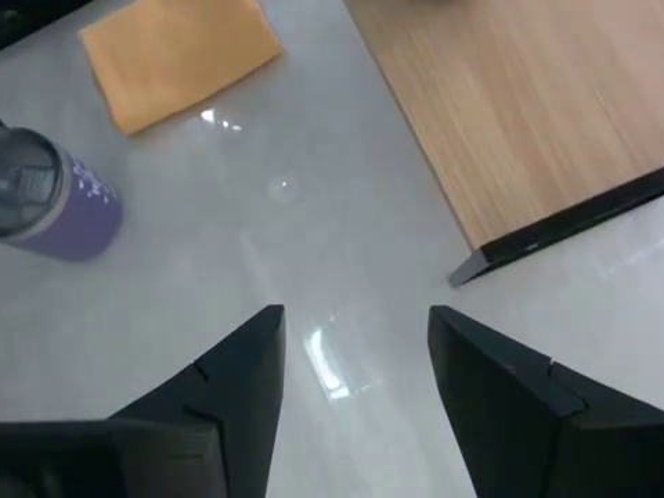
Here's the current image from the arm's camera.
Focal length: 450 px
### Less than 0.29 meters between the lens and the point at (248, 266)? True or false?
False

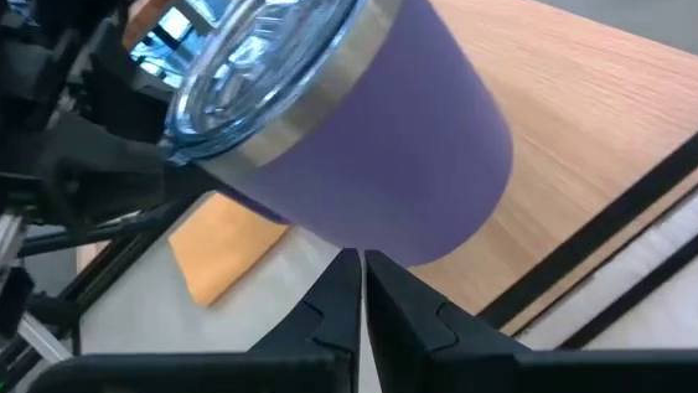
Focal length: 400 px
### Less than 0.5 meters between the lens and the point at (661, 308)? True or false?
True

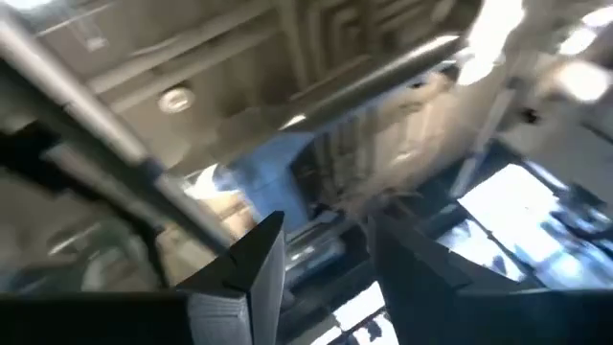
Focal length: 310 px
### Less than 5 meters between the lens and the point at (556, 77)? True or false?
True

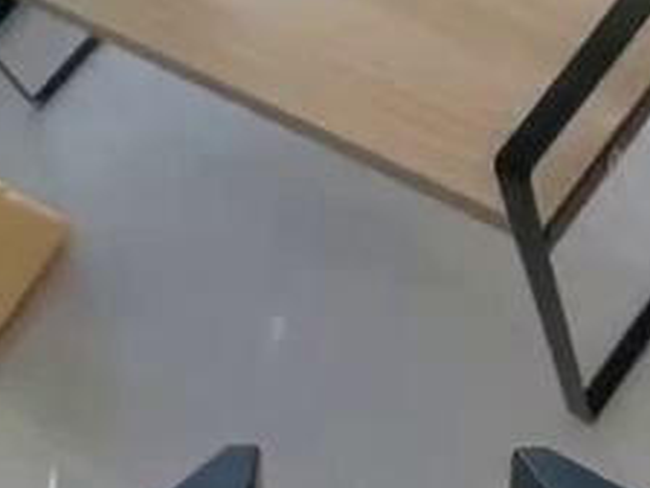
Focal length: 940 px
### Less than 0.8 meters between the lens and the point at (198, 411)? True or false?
True

